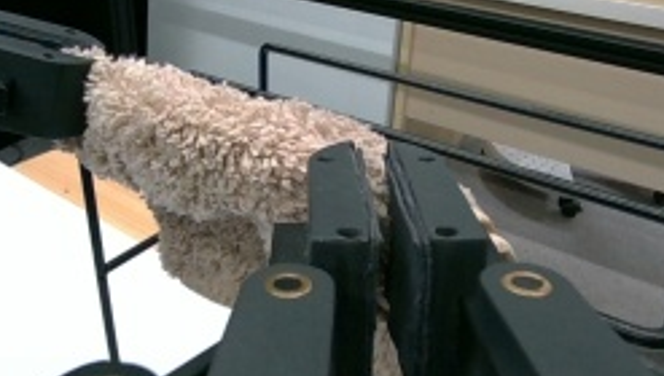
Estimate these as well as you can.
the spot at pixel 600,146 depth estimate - 134 cm
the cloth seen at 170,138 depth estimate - 14 cm
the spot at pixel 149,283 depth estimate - 52 cm
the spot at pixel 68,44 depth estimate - 16 cm
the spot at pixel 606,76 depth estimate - 127 cm
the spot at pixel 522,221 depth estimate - 176 cm
